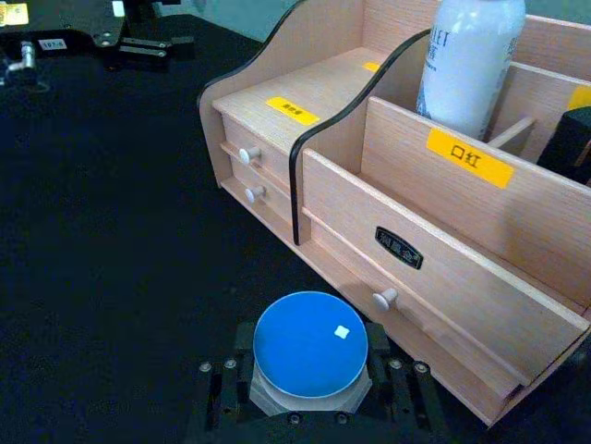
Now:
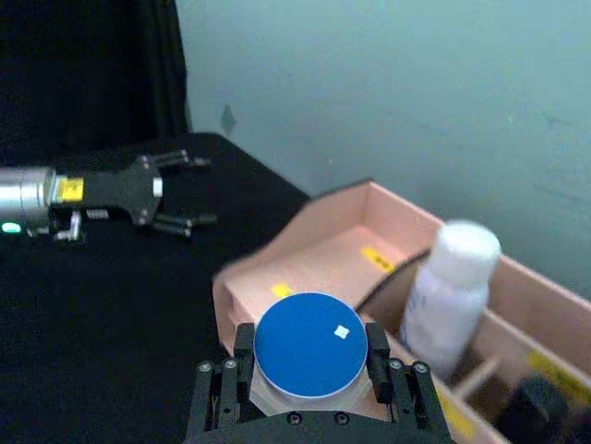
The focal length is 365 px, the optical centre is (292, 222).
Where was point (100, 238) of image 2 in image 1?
[73, 115]
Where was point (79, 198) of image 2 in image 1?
[25, 22]
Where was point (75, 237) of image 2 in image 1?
[29, 66]
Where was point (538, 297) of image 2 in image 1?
[577, 51]
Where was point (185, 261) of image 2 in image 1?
[170, 124]
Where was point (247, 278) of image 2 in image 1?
[237, 97]
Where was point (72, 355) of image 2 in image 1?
[61, 214]
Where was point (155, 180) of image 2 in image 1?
[114, 2]
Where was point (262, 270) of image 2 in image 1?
[253, 89]
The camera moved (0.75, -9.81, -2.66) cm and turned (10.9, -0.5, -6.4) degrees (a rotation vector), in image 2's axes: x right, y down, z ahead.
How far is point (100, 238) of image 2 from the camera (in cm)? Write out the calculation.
In image 1: (73, 115)
Lens distortion: small
Without the rotation = (73, 115) rotated by (-10.9, 0.5, 6.4) degrees = (95, 165)
Disparity in y = 165 − 238 = -73 px
Pixels from centre = 165 − 222 = -57 px
Depth = (focal length × move down − pixels from centre × move ahead) ÷ disparity = (365 × (-9.81) − (-57) × (-2.66)) ÷ (-73) = (-3580.65 − 151.62) ÷ (-73) = -3732.27 ÷ (-73) = 51.1 cm
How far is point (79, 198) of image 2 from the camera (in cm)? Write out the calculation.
In image 1: (25, 22)
Lens distortion: small
Without the rotation = (25, 22) rotated by (-10.9, 0.5, 6.4) degrees = (70, 81)
Disparity in y = 81 − 198 = -117 px
Pixels from centre = 81 − 222 = -141 px
Depth = (focal length × move down − pixels from centre × move ahead) ÷ disparity = (365 × (-9.81) − (-141) × (-2.66)) ÷ (-117) = (-3580.65 − 375.06) ÷ (-117) = -3955.71 ÷ (-117) = 33.8 cm
